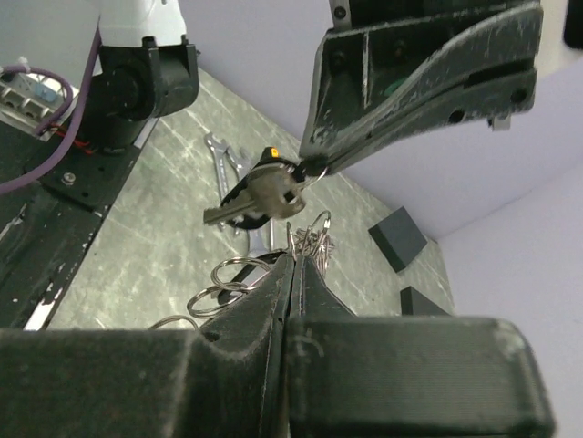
What's farther from the viewpoint: the surface at column 30, row 278 or the surface at column 165, row 291? the surface at column 165, row 291
Range to the surface at column 235, row 95 in inches? roughly 27.7 inches
Tell me which of the surface at column 470, row 150 and the surface at column 246, row 206 is more distant from the lens. the surface at column 470, row 150
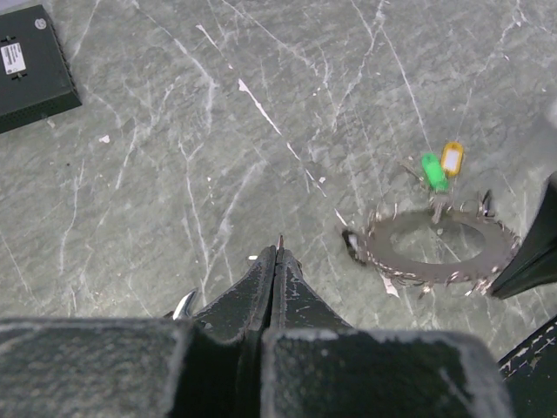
What's farther from the viewpoint: the surface at column 504, row 335 or the surface at column 108, row 164? the surface at column 108, row 164
Range to the surface at column 106, row 126 in inches? roughly 17.9 inches
Tell me which of the surface at column 296, row 56 and the surface at column 329, row 219 is more distant from the lens. the surface at column 296, row 56
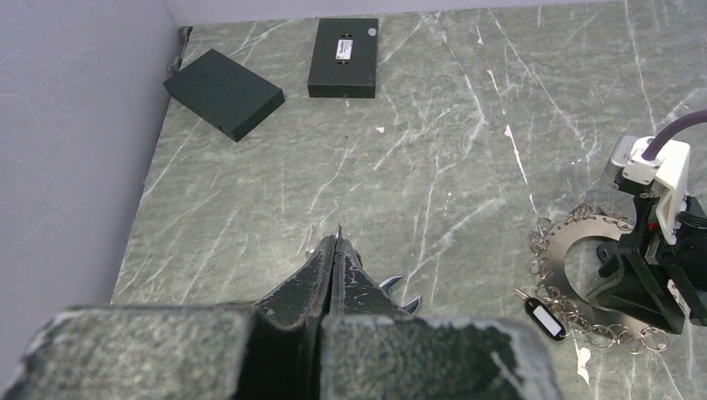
What's farther from the viewpoint: the surface at column 548, row 57 or the surface at column 188, row 247? the surface at column 548, row 57
Range to the surface at column 324, row 134 in inches? roughly 20.1 inches
Tell me which of the surface at column 285, row 227 and the surface at column 298, row 22 is more distant from the lens. the surface at column 298, row 22
